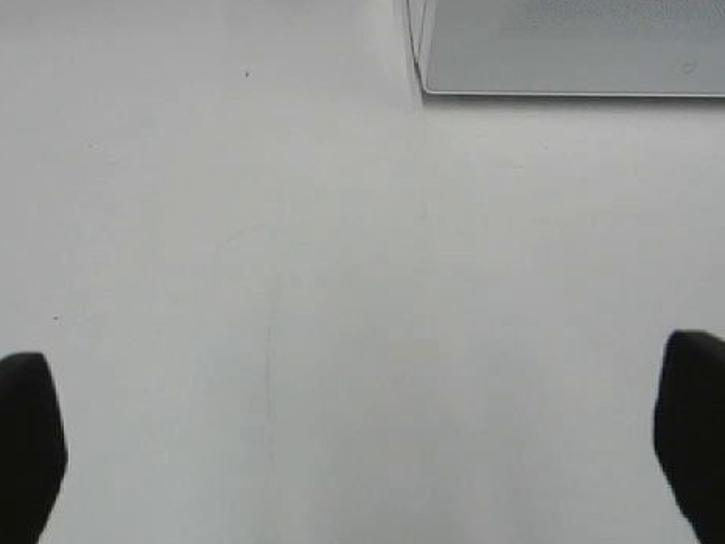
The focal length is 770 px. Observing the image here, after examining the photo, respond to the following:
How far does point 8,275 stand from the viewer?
0.438m

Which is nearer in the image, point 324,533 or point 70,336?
point 324,533

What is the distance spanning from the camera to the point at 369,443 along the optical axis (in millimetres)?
386

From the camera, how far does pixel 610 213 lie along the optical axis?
48.8 centimetres

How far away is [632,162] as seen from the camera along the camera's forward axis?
51.8cm

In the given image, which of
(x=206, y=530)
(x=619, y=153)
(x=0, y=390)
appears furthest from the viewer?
(x=619, y=153)

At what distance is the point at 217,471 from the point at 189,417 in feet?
0.109

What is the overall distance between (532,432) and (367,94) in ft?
0.900

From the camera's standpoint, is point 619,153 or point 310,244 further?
point 619,153

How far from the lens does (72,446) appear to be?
37.8 cm

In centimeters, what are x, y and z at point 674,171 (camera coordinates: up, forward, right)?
(6.7, 51.3, 20.8)

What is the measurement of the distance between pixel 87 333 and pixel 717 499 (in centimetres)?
36.7

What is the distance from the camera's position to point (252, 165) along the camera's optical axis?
500mm

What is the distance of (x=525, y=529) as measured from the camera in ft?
1.192

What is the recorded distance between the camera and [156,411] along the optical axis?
0.391 m

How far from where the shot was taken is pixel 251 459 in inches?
14.88

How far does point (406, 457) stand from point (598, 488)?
0.093 metres

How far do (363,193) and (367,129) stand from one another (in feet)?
0.197

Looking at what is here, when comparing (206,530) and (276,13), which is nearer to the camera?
(206,530)

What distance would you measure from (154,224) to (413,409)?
0.638 ft

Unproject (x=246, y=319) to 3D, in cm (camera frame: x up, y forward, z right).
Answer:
(-2.6, 42.7, -6.4)

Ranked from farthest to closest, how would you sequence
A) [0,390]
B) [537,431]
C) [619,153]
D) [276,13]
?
[276,13]
[619,153]
[537,431]
[0,390]

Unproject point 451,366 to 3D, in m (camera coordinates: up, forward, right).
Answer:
(-0.051, 0.415, 0.048)
